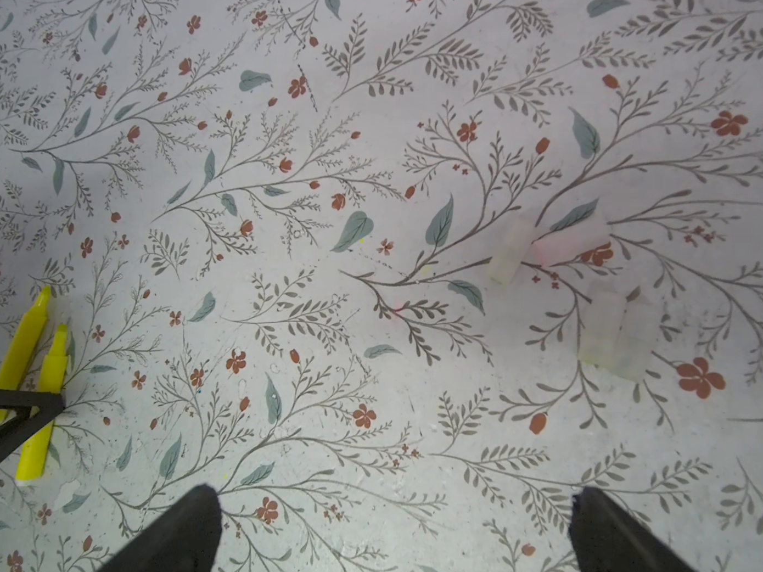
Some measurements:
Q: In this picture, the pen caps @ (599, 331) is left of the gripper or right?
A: right
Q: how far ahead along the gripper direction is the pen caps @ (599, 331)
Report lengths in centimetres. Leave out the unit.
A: 10.3
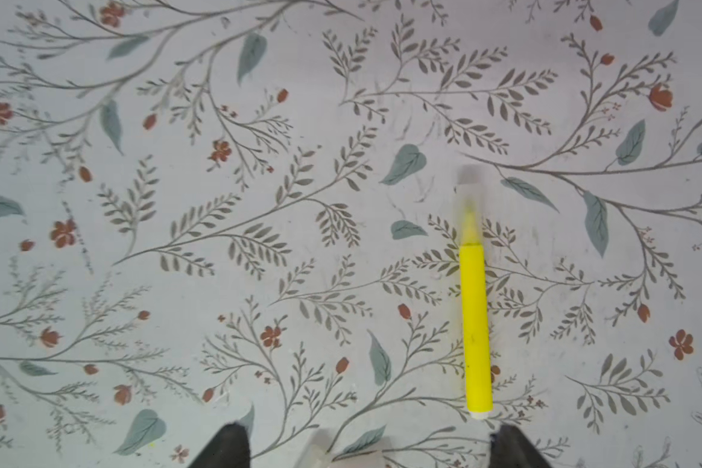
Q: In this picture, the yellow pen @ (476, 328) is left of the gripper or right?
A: right
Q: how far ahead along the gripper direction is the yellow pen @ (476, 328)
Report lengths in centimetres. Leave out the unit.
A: 12.7
